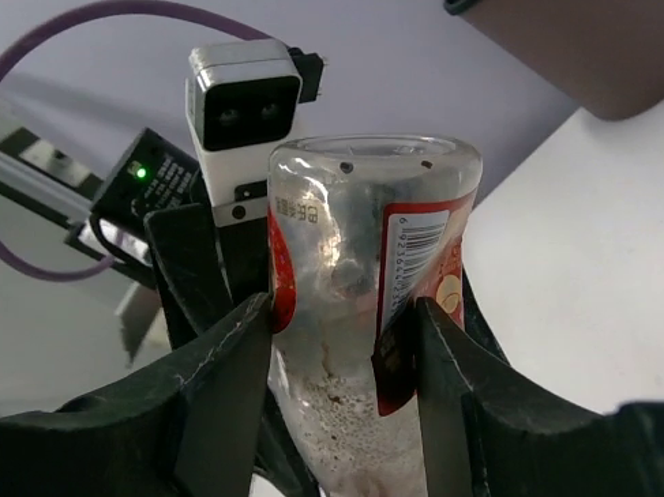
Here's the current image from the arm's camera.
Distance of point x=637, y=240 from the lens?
Its depth is about 50.7 cm.
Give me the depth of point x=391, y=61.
Its depth is about 75.9 cm.
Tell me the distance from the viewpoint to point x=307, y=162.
It's 12.3 cm away.
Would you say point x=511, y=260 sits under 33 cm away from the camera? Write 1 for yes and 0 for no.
0
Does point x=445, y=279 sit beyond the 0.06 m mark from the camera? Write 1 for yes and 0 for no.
1
